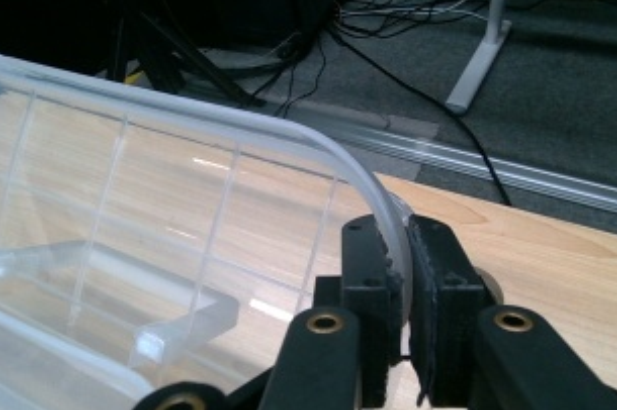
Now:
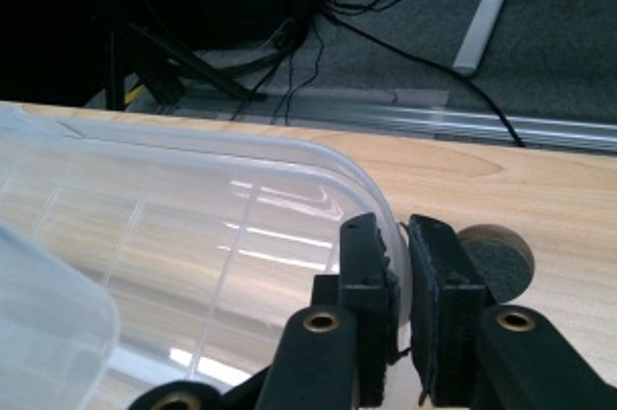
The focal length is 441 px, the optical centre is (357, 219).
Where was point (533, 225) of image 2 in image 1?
[506, 271]
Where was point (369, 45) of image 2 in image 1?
[369, 69]
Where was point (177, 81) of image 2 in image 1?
[177, 74]
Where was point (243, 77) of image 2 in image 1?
[244, 81]
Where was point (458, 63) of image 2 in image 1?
[451, 100]
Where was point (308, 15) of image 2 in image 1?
[315, 31]
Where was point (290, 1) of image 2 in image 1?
[300, 15]
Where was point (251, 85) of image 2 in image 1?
[251, 90]
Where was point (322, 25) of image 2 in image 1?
[327, 42]
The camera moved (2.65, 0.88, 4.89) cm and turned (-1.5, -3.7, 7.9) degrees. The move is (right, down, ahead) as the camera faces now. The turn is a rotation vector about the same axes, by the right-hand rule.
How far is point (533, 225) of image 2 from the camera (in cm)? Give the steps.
In image 1: (506, 271)
Lens distortion: small
With the camera's turn undone = (506, 271) rotated by (1.5, 3.7, -7.9) degrees = (543, 237)
Shift in y = 237 − 225 = 12 px
Pixels from centre = 237 − 219 = 18 px
Depth = (focal length × move down − pixels from centre × move ahead) / shift = (441 × 0.88 − 18 × 4.89) / 12 = (388.08 − 88.02) / 12 = 300.06 / 12 = 25.0 cm
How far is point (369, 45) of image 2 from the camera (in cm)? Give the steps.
In image 1: (369, 69)
Lens distortion: small
With the camera's turn undone = (369, 69) rotated by (1.5, 3.7, -7.9) degrees = (376, 53)
Shift in y = 53 − 45 = 8 px, too small to triangulate
Depth ≈ 144.8 cm
